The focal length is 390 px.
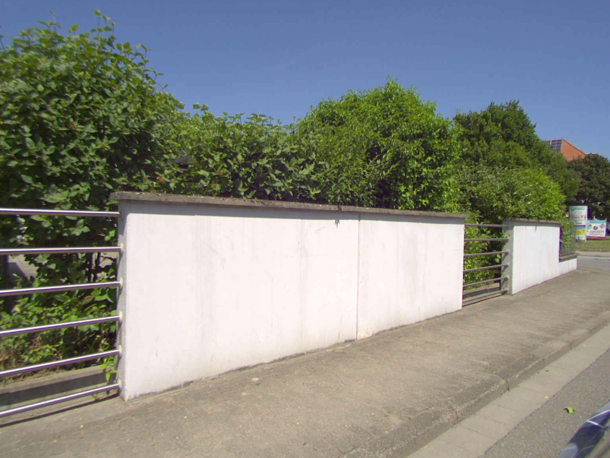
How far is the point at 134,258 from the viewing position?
9.80 ft

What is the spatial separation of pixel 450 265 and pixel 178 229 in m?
4.57

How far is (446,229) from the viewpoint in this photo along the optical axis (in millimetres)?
6233

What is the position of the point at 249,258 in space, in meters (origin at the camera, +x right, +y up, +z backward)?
(-0.53, -0.27, -3.73)

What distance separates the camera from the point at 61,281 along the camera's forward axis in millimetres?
3807

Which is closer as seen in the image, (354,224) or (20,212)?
(20,212)

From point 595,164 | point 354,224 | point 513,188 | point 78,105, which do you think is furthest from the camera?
point 595,164

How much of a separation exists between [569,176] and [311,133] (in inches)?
1836

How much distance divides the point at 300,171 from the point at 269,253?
2.99 feet

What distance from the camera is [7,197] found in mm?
3058

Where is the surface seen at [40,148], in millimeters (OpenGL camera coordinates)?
(-1997, 584, -2850)

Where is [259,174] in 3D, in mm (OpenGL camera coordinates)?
(-465, 543, -4007)

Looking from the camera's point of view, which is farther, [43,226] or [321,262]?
[321,262]

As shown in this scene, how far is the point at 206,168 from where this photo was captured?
4049 millimetres

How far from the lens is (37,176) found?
300 cm

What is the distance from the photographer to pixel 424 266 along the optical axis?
5.80 metres

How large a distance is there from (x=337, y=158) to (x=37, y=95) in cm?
294

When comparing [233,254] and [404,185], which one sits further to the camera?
[404,185]

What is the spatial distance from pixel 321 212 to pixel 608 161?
54.9m

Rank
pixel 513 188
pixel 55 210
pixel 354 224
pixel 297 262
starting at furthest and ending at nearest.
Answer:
1. pixel 513 188
2. pixel 354 224
3. pixel 297 262
4. pixel 55 210

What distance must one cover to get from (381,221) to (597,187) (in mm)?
50223

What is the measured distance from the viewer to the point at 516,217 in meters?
8.37

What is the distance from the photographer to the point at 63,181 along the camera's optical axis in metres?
3.12
